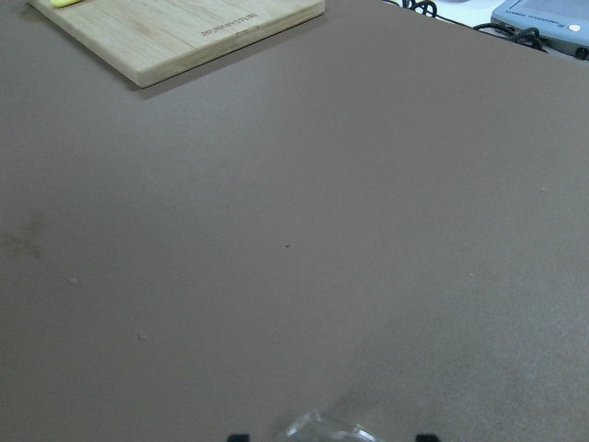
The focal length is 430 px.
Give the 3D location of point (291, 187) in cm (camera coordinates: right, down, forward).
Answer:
(-0.3, -2.2, 29.4)

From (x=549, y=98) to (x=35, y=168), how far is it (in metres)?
0.417

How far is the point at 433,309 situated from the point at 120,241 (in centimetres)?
19.0

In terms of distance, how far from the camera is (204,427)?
18.8 cm

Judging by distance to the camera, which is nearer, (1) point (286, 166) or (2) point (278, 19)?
(1) point (286, 166)

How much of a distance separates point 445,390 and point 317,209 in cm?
13.1

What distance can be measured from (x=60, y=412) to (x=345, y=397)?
0.131 metres

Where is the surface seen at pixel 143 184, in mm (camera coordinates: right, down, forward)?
(-108, -25, 301)

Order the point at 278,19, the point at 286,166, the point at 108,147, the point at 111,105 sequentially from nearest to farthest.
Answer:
the point at 286,166, the point at 108,147, the point at 111,105, the point at 278,19

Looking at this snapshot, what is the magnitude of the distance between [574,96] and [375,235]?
0.241 metres

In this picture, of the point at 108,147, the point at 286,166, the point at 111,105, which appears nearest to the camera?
the point at 286,166

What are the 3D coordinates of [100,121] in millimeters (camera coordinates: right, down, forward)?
(-165, -83, 360)

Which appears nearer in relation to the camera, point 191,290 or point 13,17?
point 191,290

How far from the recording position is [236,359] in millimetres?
209

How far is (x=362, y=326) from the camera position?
0.219 m

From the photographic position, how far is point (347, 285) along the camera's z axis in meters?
0.237

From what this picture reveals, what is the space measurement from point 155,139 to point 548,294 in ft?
0.949

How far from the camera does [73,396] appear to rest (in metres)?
0.200

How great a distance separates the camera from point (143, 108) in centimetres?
37.1

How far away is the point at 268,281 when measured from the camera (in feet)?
0.790

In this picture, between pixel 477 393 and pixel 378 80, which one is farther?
pixel 378 80

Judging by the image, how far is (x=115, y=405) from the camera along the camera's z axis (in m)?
0.196

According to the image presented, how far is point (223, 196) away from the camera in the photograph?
0.290 meters
